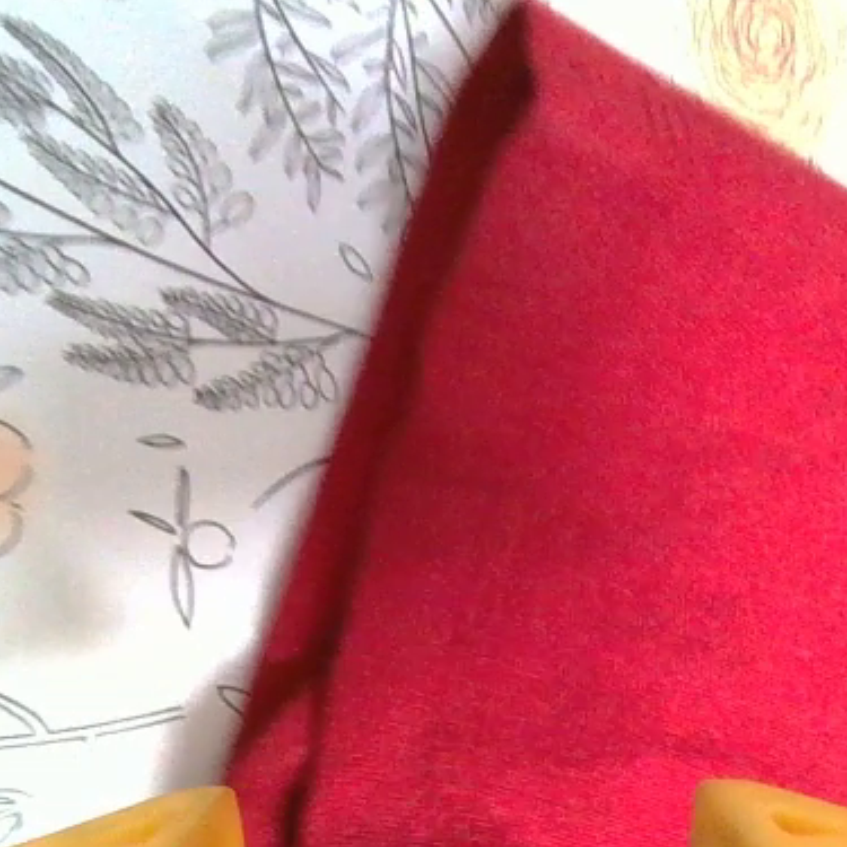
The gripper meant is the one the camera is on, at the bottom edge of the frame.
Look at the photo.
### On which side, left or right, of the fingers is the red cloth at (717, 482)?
Right.

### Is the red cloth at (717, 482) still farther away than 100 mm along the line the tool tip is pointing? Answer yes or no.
No.

